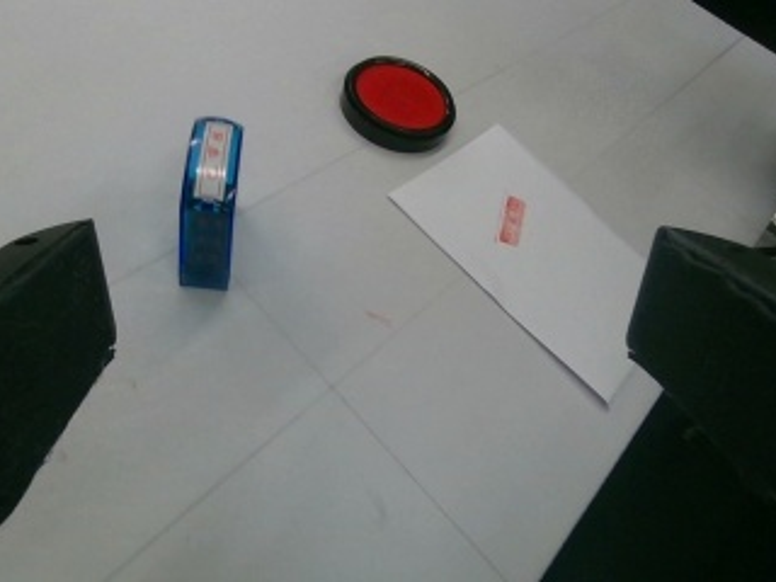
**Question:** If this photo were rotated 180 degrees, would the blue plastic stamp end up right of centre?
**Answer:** Yes

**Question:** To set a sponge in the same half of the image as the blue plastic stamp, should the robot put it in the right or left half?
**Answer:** Left

